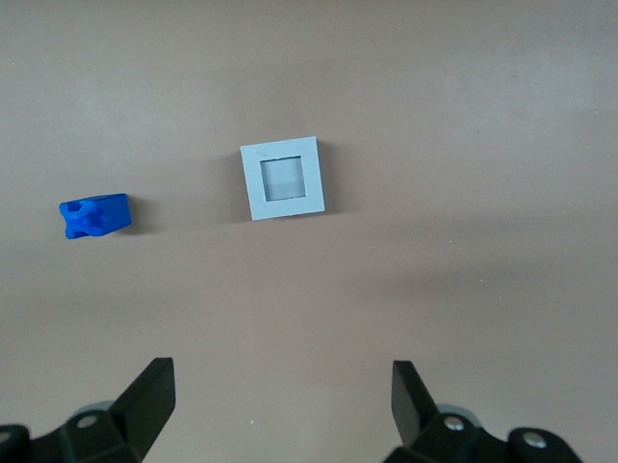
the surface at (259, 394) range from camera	0.597 m
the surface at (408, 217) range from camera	0.543 m
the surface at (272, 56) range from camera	0.495 m
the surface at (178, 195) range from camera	0.530 m
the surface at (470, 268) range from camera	0.560 m
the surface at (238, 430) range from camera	0.610 m
